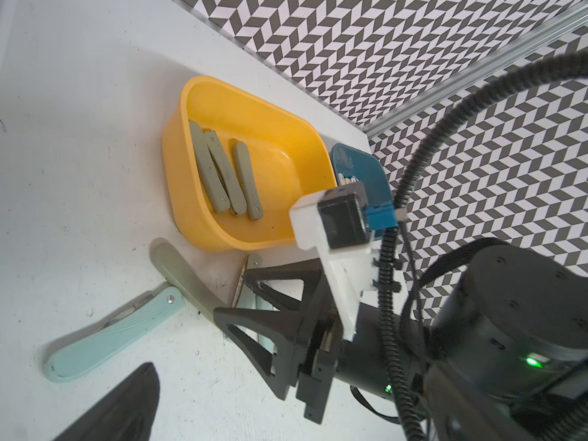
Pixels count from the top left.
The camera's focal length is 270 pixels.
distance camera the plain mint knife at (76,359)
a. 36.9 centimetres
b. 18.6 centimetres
b
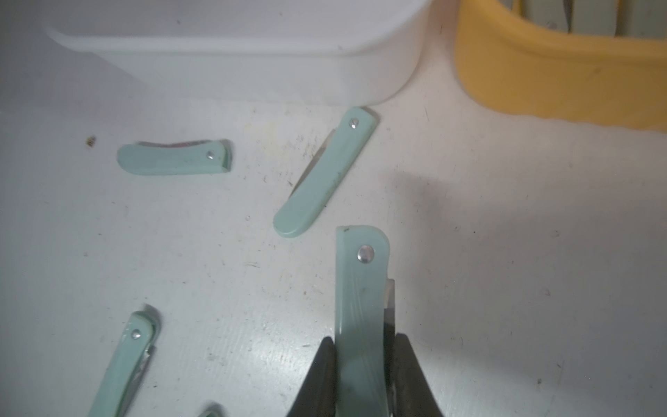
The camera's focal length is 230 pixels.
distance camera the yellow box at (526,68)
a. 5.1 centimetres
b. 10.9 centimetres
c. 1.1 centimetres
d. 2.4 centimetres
b
